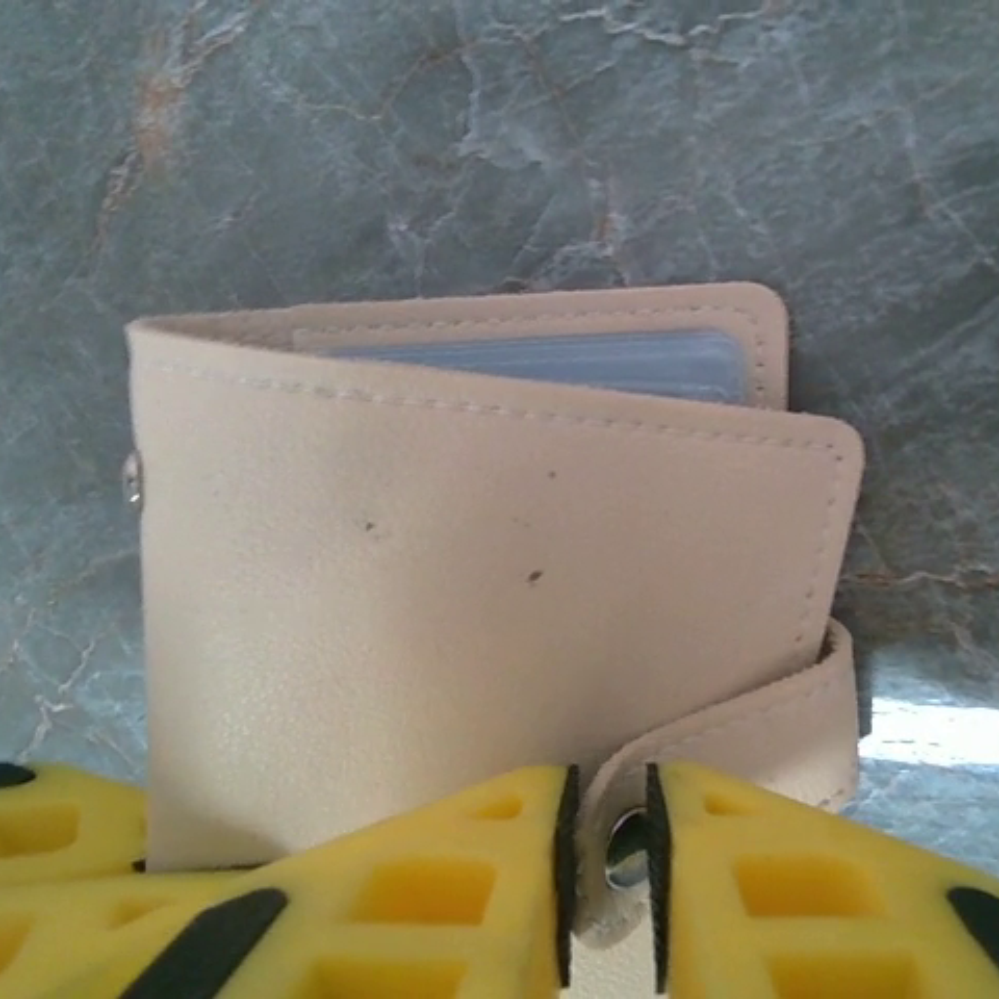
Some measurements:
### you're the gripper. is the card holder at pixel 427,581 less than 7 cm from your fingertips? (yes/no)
Yes

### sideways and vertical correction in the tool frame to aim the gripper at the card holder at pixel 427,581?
Left: 2.1 cm, up: 2.5 cm

